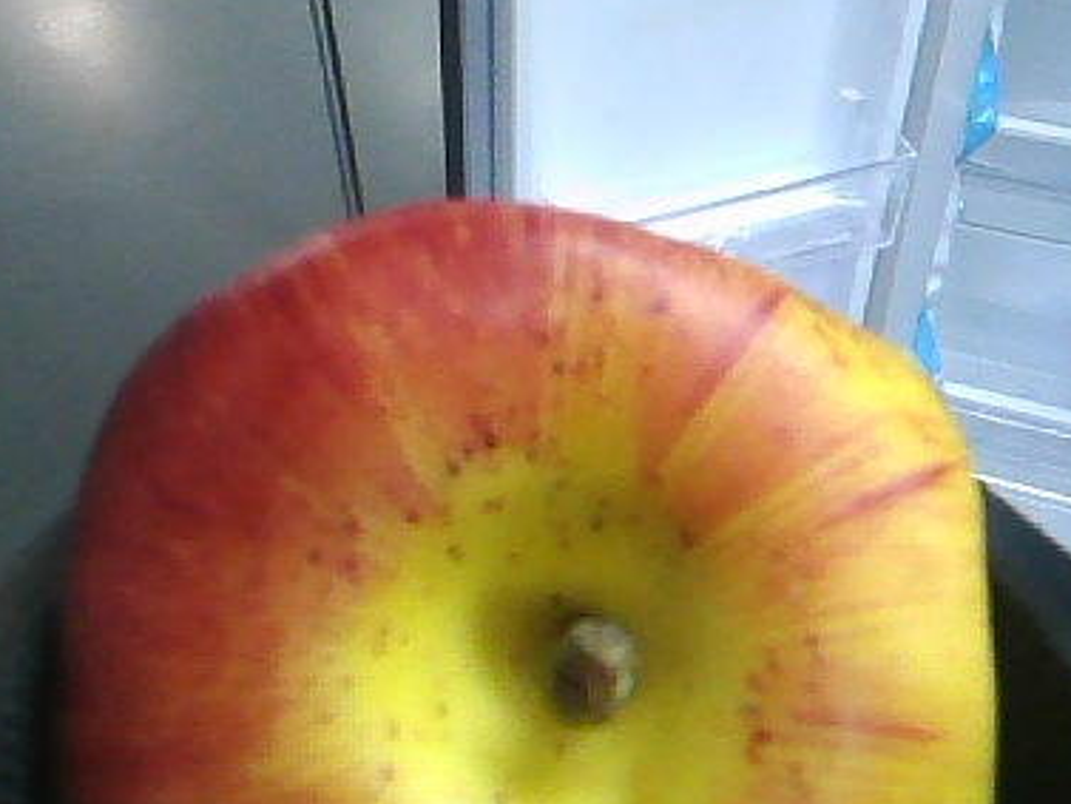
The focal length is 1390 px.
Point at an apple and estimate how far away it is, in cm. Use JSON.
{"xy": [532, 578], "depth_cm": 9.0}
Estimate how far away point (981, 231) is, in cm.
166.0
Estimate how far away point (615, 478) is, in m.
0.090
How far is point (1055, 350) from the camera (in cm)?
169.0
